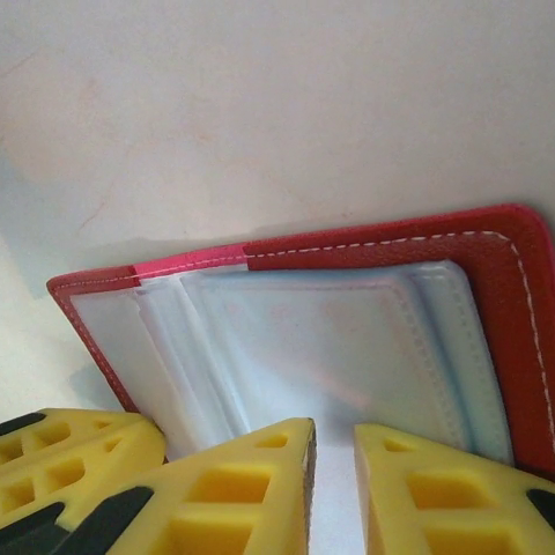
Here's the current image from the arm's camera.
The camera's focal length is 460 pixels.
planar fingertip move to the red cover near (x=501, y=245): Right: 2.2 cm / up: 4.8 cm
